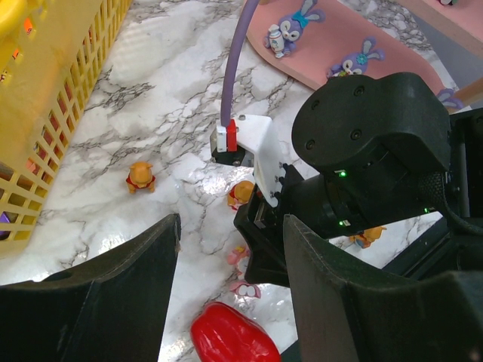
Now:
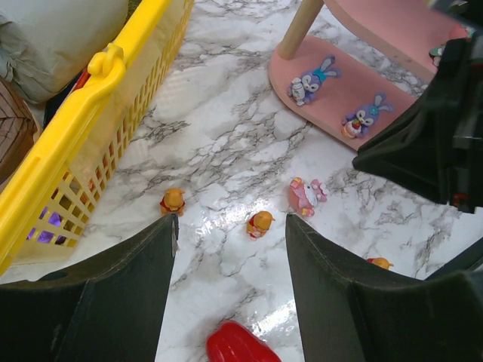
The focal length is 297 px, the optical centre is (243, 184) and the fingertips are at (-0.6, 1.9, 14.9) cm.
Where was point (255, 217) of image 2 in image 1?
[236, 188]
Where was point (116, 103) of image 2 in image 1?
[43, 59]
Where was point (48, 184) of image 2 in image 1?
out of view
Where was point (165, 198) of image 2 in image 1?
[131, 174]
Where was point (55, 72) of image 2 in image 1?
out of view
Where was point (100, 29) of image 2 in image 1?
out of view
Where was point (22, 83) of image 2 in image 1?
out of view
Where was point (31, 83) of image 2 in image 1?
out of view
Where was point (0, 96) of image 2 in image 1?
out of view
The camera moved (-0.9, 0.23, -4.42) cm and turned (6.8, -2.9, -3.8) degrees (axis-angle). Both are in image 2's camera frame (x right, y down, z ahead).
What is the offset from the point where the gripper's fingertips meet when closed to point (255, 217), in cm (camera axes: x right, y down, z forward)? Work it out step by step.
In image 1: (236, 188)
Lens distortion: small
Without the rotation = (236, 188) rotated by (-6.8, 2.9, 3.8) degrees = (250, 223)
Parallax in y = 223 - 217 = 6 px, too small to triangulate
Depth by eye ≈ 39.6 cm
Right of the camera = (x - centre x) × depth / focal length = (255 - 243) × 39.6 / 297 = 1.6 cm
Down from the camera = (y - centre y) × depth / focal length = (217 - 184) × 39.6 / 297 = 4.4 cm
From the fingertips = (right, down, depth) - fingertips = (1.6, 4.4, 39.6) - (-0.6, 1.9, 14.9) = (2.2, 2.5, 24.7) cm
Would the fingertips close on that exact spot? no
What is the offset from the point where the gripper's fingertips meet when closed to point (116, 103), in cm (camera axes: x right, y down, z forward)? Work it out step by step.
In image 1: (43, 59)
Lens distortion: small
Without the rotation = (43, 59) rotated by (-6.8, 2.9, 3.8) degrees = (79, 90)
Parallax in x = 79 - 116 = -37 px
Pixels from centre = 79 - 243 = -164 px
Depth = (focal length × move right - pixels from centre × move ahead) / parallax = (297 × (-0.9) - (-164) × (-4.42)) / (-37) = (-267.3 - 724.88) / (-37) = -992.18 / (-37) = 26.8 cm
Right of the camera ≈ -11.6 cm
Down from the camera ≈ -7.4 cm
From the fingertips = (right, down, depth) - fingertips = (-11.6, -7.4, 26.8) - (-0.6, 1.9, 14.9) = (-11.0, -9.3, 11.9) cm
Would the fingertips close on that exact spot? no
